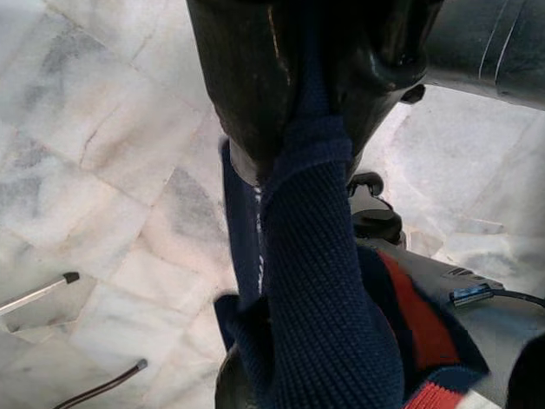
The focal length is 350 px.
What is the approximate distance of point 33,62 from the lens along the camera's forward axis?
2.409 ft

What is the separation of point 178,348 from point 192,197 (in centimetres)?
47.6

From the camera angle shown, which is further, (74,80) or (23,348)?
(23,348)

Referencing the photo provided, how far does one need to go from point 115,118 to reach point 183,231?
1.000 ft

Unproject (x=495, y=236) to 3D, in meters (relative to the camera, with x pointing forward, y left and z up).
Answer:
(0.877, -0.569, -0.082)

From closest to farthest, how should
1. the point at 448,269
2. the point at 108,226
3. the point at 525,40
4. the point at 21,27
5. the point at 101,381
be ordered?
the point at 525,40 < the point at 448,269 < the point at 21,27 < the point at 108,226 < the point at 101,381

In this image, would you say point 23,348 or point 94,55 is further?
point 23,348

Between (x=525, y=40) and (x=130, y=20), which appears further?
(x=130, y=20)

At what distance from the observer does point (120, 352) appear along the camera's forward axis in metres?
1.00

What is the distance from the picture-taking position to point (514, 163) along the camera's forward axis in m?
0.81

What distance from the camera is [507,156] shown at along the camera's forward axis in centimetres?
80.3

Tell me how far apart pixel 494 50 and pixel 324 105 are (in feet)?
0.90

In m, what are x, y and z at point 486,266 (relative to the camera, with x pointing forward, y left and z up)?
(0.908, -0.565, -0.163)

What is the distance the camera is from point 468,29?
27.4cm

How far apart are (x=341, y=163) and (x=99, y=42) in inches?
32.61

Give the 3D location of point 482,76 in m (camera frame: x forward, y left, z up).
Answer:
(0.277, -0.167, 0.102)

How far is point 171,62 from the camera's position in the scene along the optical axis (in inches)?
29.21

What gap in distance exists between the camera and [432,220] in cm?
86.2

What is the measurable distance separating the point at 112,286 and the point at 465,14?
93.9 cm

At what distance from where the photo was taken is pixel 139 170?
0.81 meters

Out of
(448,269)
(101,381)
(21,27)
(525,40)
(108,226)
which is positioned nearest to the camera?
(525,40)

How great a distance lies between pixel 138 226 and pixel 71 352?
465 millimetres

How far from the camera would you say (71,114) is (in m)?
0.77
